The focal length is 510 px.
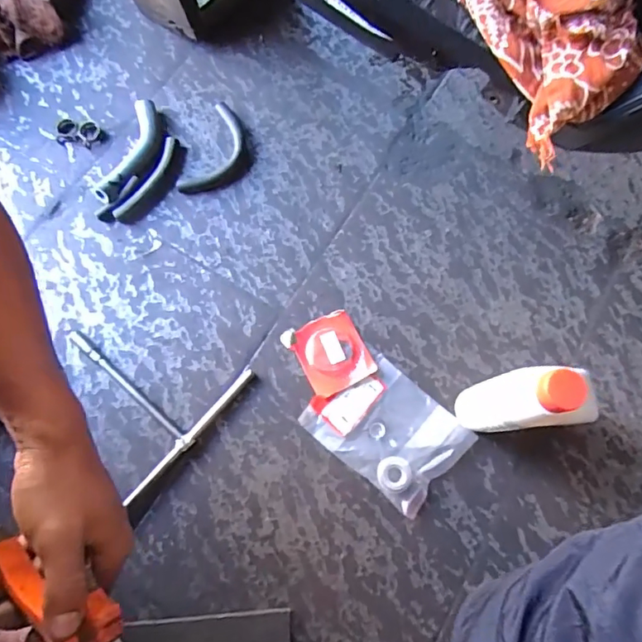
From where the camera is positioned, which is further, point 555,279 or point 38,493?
point 555,279

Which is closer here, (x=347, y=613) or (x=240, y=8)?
(x=347, y=613)

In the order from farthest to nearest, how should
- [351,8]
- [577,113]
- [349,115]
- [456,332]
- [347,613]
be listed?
[349,115]
[456,332]
[347,613]
[351,8]
[577,113]

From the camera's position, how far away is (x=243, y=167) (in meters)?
0.615

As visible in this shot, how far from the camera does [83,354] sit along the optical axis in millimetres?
548

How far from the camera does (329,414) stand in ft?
1.762

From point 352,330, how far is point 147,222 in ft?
0.893

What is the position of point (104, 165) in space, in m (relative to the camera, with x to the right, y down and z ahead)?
(-0.260, -0.189, 0.610)

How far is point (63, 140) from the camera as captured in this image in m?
0.621

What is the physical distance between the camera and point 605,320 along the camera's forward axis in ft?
1.842

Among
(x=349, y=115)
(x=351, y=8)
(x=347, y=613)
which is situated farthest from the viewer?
(x=349, y=115)

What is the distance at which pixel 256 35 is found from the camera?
65.5 centimetres

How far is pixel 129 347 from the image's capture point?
559 millimetres

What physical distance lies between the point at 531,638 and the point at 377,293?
1.203 ft

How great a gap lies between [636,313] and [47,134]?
0.733 m

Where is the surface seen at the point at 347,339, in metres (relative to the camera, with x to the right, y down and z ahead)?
(0.030, 0.019, 0.549)

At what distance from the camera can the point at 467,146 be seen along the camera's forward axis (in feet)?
2.034

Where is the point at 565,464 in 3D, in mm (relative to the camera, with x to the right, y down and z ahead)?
(252, 146, 524)

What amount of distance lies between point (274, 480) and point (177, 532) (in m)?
0.105

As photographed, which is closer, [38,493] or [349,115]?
[38,493]

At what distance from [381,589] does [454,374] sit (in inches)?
8.81

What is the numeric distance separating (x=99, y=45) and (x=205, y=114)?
0.603ft

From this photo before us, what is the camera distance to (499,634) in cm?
28.7
